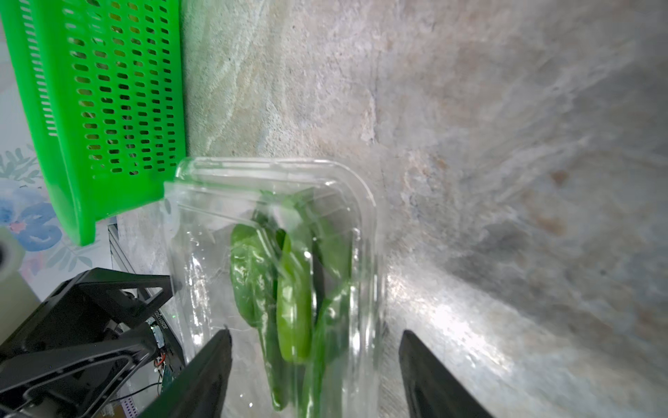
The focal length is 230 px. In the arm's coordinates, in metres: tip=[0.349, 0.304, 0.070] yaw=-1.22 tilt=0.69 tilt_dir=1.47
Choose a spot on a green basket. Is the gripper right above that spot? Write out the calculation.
Green basket: pixel (96, 53)
Where the gripper would land: (378, 285)
Offset right in the picture ~ -0.191 m
Offset up in the picture ~ 0.139 m
Picture right, in the arm's axes = (cos(yaw), sin(yaw)) = (cos(-1.22), sin(-1.22)) = (0.344, -0.939)
Picture up, in the arm's axes = (-sin(yaw), cos(yaw)) = (0.939, 0.344)
Move = offset right * picture right + offset up * picture up = -0.191 * (0.344, -0.939) + 0.139 * (0.939, 0.344) = (0.065, 0.227) m
Target = tip + move = (0.349, 0.304) + (0.065, 0.227) = (0.414, 0.531) m
Distance to move = sqrt(0.065**2 + 0.227**2) = 0.236 m
Lined up (within 0.02 m)? 0.236 >= 0.02, so no
